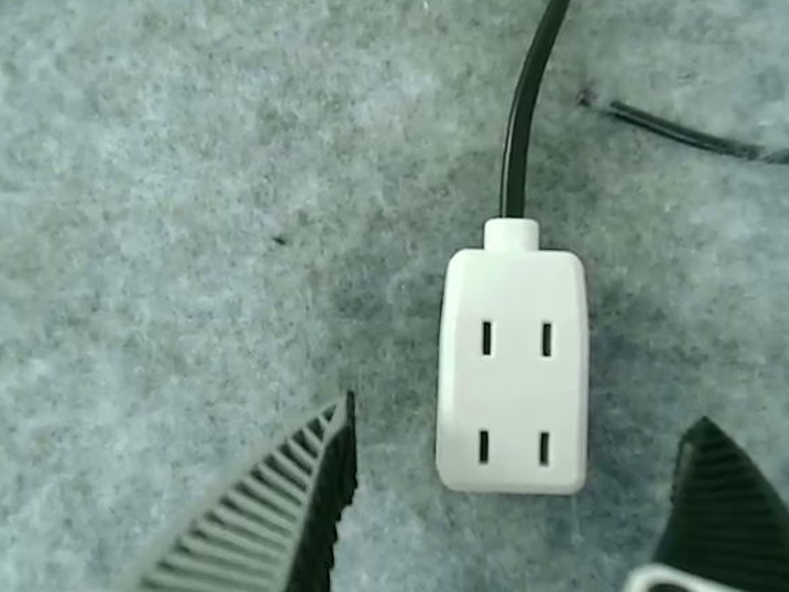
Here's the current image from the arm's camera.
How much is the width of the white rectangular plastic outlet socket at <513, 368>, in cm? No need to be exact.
3 cm
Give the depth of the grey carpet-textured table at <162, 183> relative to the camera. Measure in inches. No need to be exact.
6 in
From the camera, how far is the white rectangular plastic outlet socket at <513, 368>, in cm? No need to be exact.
12 cm
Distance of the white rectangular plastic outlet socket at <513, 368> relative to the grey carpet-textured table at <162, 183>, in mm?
93 mm
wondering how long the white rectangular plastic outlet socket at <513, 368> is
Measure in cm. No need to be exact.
5 cm
